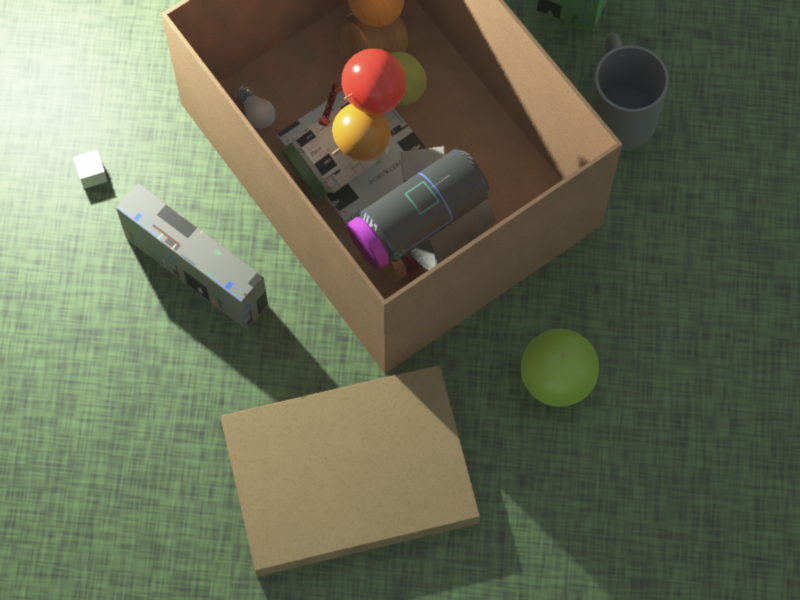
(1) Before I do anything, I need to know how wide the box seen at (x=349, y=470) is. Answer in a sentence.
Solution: Edge to edge, the box seen at (x=349, y=470) spans 0.8 feet.
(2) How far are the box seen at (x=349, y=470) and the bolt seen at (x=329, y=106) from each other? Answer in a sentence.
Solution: The vector from the box seen at (x=349, y=470) to the bolt seen at (x=329, y=106) has a length of 1.3 feet.
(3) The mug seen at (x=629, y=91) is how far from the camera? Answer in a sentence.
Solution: The image puts the mug seen at (x=629, y=91) at a depth of 7.7 feet.
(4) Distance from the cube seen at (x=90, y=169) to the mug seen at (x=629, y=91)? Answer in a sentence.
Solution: The direct distance between the mug seen at (x=629, y=91) and the cube seen at (x=90, y=169) works out to 2.0 feet.
